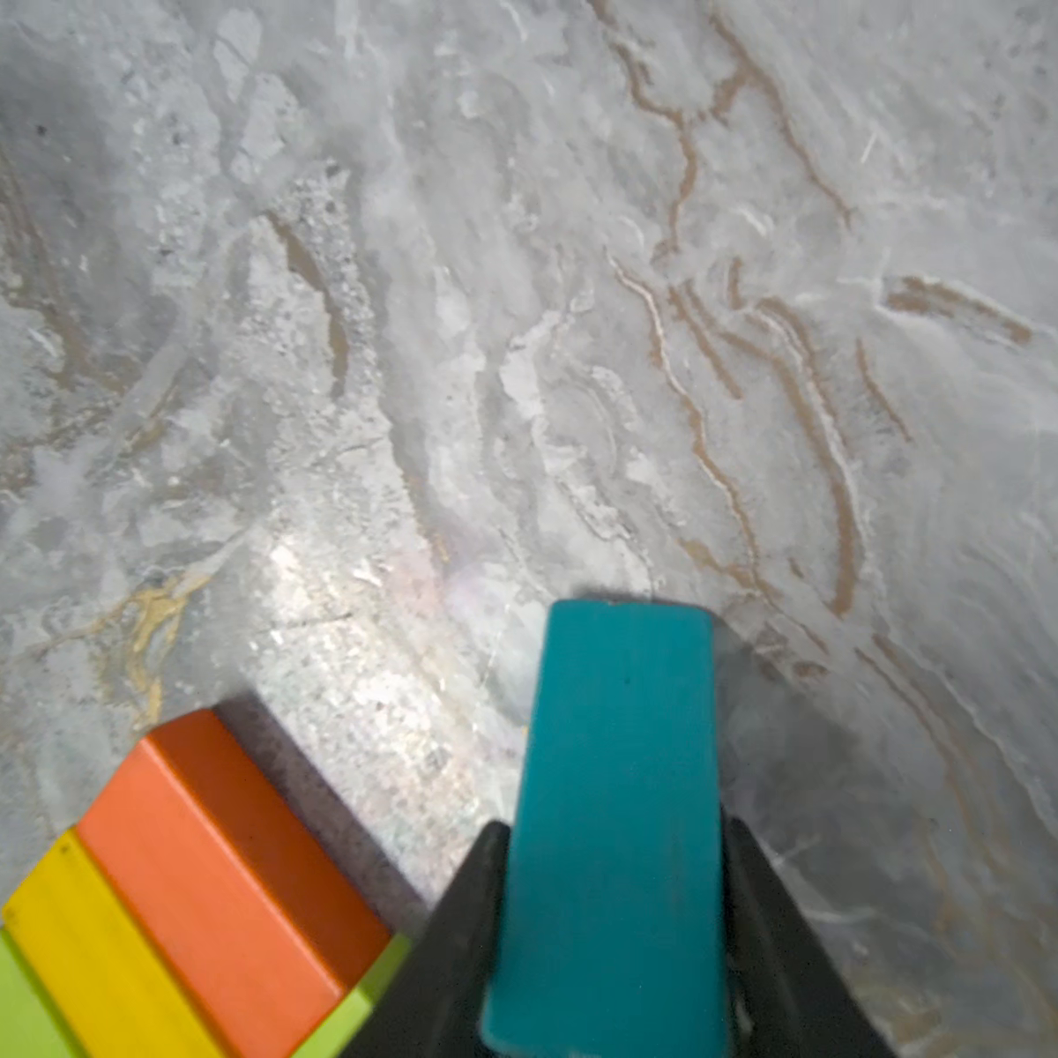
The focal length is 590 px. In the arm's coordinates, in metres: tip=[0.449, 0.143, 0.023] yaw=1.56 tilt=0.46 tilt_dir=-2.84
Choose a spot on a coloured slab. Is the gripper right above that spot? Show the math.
Coloured slab: pixel (611, 942)
Going straight down, the gripper lands at: (621, 855)
Error right in the picture: about 0.002 m
Error up in the picture: about 0.003 m
Picture right, in the arm's axes = (cos(yaw), sin(yaw)) = (cos(1.56), sin(1.56)) = (0.011, 1.000)
Picture up, in the arm's axes = (-sin(yaw), cos(yaw)) = (-1.000, 0.011)
Move = error right * picture right + error up * picture up = 0.002 * (0.011, 1.000) + 0.003 * (-1.000, 0.011) = (-0.003, 0.002) m
Target = tip + move = (0.449, 0.143) + (-0.003, 0.002) = (0.446, 0.145) m
Length of the move = sqrt((-0.003)^2 + 0.002^2) = 0.004 m
Lined up (within 0.02 m)? 0.004 < 0.02, so yes
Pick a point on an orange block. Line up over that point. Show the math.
Orange block: pixel (270, 938)
Going straight down, the gripper lands at: (621, 855)
Error right in the picture: about -0.065 m
Error up in the picture: about -0.022 m
Picture right, in the arm's axes = (cos(yaw), sin(yaw)) = (cos(1.56), sin(1.56)) = (0.011, 1.000)
Picture up, in the arm's axes = (-sin(yaw), cos(yaw)) = (-1.000, 0.011)
Move = error right * picture right + error up * picture up = -0.065 * (0.011, 1.000) + (-0.022) * (-1.000, 0.011) = (0.021, -0.065) m
Target = tip + move = (0.449, 0.143) + (0.021, -0.065) = (0.470, 0.078) m
Length of the move = sqrt(0.021^2 + (-0.065)^2) = 0.068 m
Lined up to begin with (within 0.02 m)? 0.068 >= 0.02, so no
